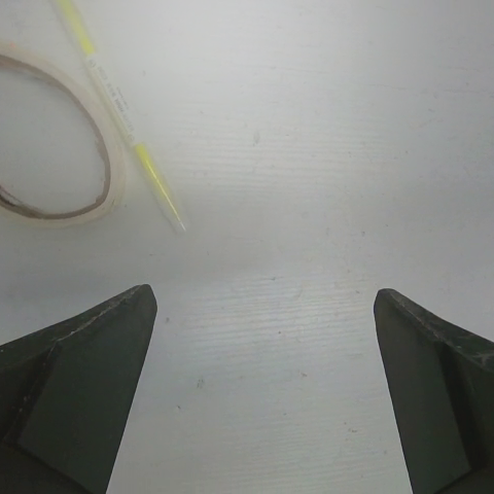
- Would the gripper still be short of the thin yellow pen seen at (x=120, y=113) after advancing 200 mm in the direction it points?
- no
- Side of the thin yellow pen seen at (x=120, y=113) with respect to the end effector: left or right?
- left
